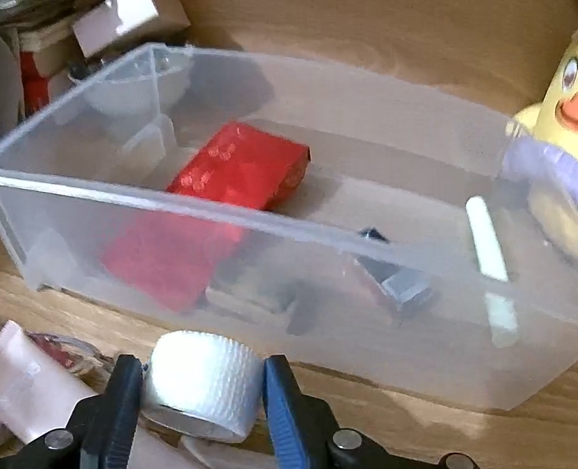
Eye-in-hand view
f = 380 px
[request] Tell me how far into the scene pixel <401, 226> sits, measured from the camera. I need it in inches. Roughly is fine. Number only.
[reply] 9
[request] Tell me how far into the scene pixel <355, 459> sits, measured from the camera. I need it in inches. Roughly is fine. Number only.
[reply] 3
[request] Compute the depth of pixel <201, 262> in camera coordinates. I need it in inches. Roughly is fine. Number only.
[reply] 5
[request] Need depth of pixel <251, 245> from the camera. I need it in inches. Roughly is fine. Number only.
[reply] 4
